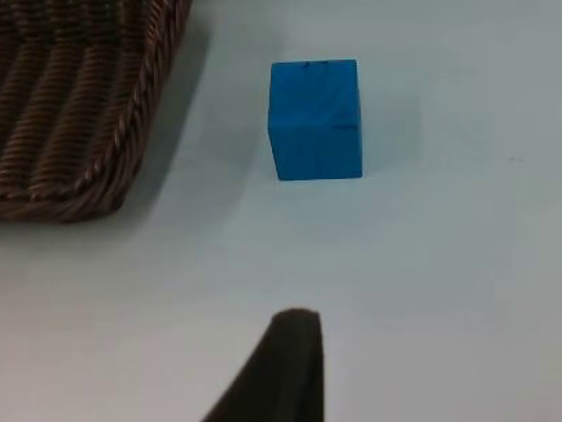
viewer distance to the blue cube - 463 millimetres
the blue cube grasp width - 49 millimetres
